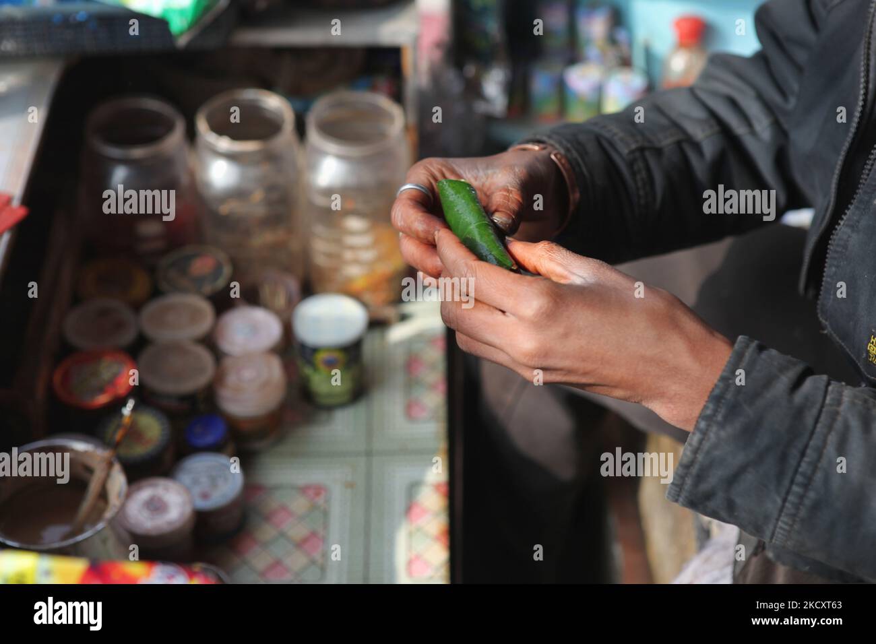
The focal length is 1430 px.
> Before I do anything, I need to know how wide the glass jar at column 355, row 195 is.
0.076 m
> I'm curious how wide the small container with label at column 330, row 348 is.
0.053 m
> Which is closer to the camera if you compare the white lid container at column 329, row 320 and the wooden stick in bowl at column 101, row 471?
the wooden stick in bowl
